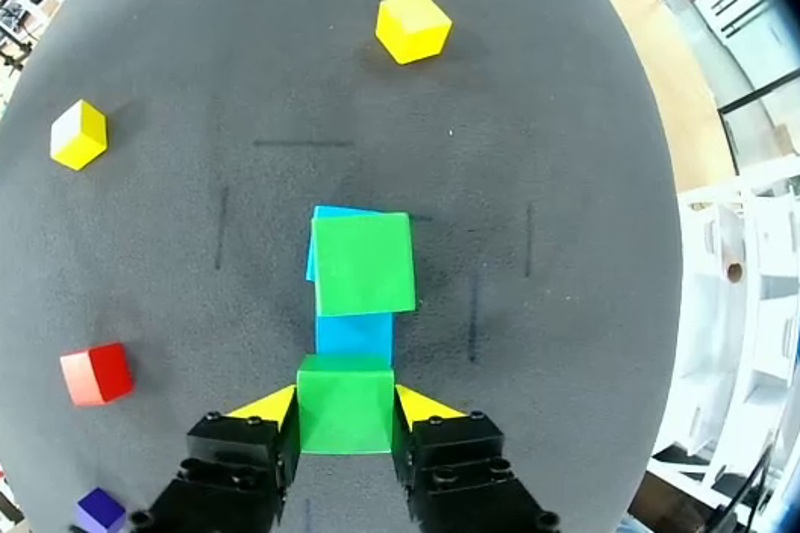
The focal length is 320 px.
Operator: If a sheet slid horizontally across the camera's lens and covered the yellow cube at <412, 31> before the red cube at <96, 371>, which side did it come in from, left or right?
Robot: right
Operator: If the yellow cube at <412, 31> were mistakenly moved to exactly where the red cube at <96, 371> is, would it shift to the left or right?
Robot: left
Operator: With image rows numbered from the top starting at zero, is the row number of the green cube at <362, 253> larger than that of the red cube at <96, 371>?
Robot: no
